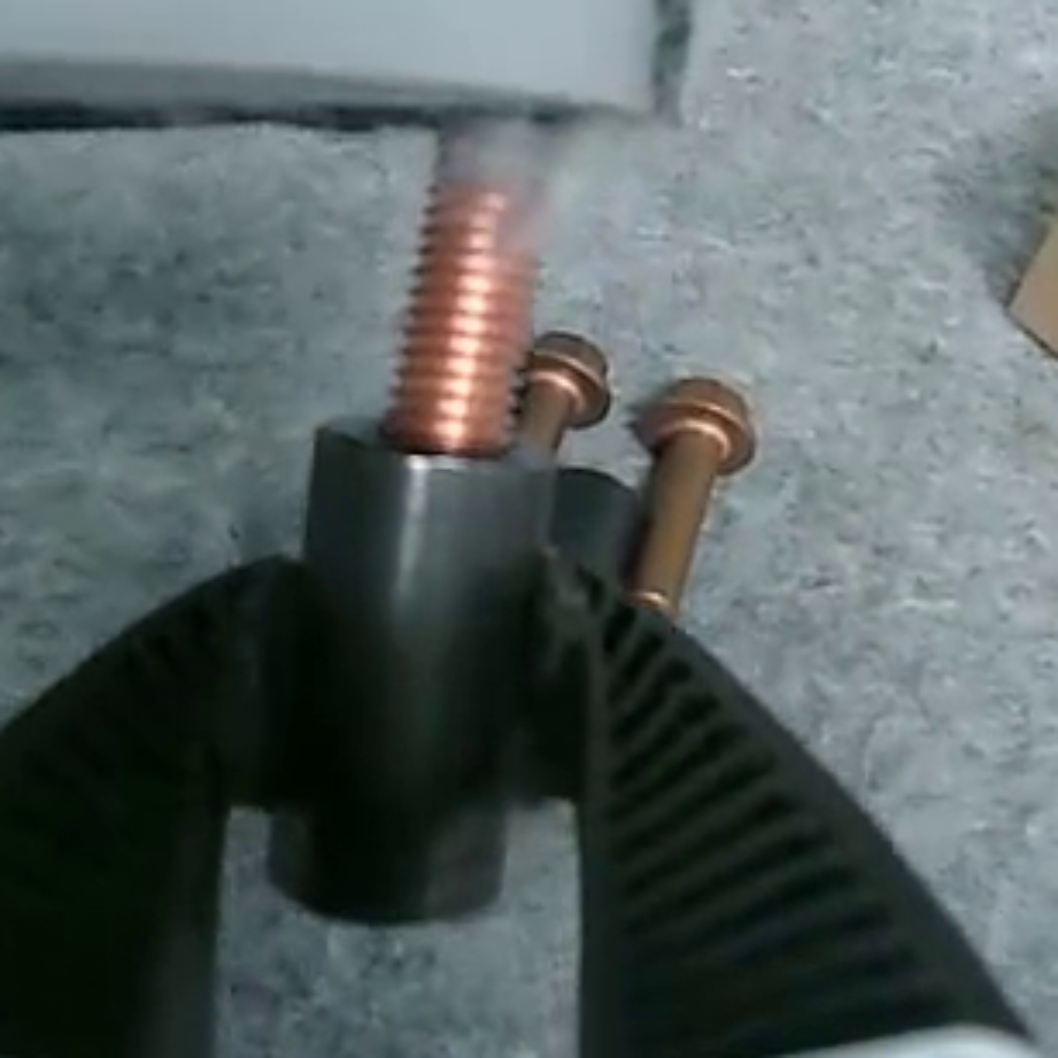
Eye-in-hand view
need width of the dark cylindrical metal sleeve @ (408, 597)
1.9cm
